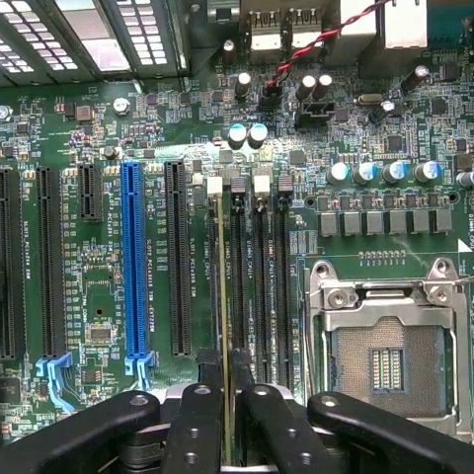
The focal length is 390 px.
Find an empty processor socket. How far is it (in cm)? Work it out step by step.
Position in the image: (387, 355)
Opposite edges: (311, 352), (468, 348)
Apparent size = √((468 − 311)² + (352 − 348)²) = 157 px
Physical size ≈ 7.3 cm
Distance = focal length × physical size ÷ apparent size = 390 × 7.3 ÷ 157 = 18.1 cm
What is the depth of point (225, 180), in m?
0.181
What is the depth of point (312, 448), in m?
0.078
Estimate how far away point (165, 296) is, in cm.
18.7
